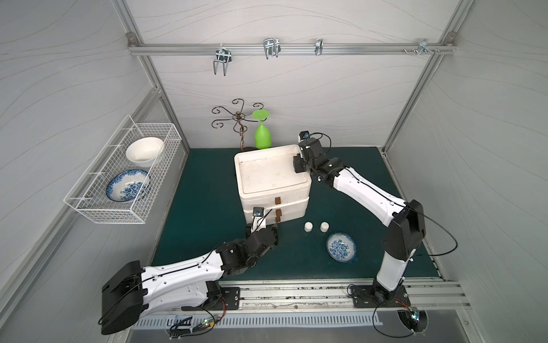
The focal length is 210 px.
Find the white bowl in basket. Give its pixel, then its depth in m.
(142, 153), 0.742 m
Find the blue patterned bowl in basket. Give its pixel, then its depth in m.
(124, 186), 0.655 m
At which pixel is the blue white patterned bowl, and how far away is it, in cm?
(341, 248), 86.1 cm
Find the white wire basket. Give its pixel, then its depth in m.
(123, 183), 0.654 m
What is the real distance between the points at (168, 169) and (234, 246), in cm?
35.8
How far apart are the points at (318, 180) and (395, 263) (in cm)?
29.7
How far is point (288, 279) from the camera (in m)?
0.798
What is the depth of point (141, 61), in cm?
84.5
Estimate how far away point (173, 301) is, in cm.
53.2
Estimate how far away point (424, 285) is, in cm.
79.1
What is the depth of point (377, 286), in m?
0.675
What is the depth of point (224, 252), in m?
0.572
